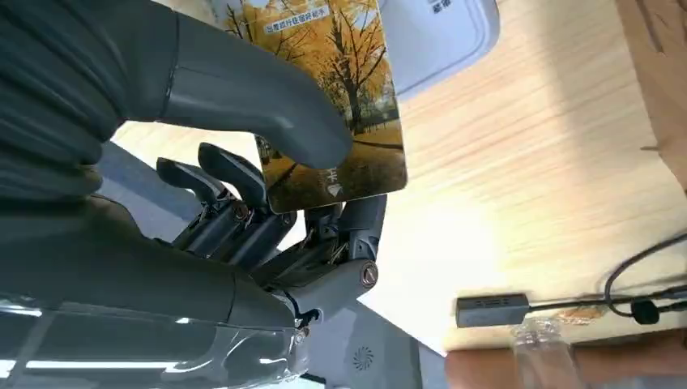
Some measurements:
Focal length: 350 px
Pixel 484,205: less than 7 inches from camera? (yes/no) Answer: No
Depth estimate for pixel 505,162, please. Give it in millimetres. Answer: 212 millimetres
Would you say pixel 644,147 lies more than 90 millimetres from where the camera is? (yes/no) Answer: Yes
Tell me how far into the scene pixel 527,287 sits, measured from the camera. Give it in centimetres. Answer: 34.5 centimetres
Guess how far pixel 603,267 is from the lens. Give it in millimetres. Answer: 315 millimetres
